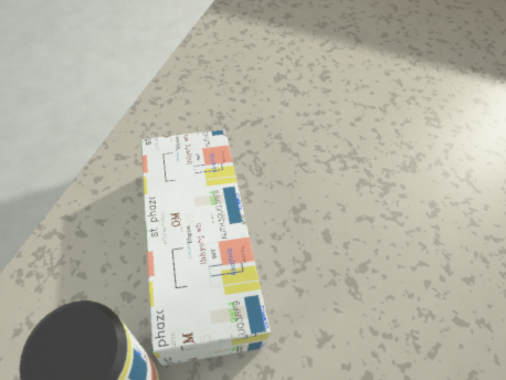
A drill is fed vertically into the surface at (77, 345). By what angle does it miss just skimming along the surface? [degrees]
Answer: 90°
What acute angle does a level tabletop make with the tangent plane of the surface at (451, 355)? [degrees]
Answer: 0°
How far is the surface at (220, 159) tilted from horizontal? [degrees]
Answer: 0°
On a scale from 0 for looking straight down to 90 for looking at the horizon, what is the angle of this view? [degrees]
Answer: 34°
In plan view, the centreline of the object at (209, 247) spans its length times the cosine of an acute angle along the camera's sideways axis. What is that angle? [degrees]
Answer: 78°
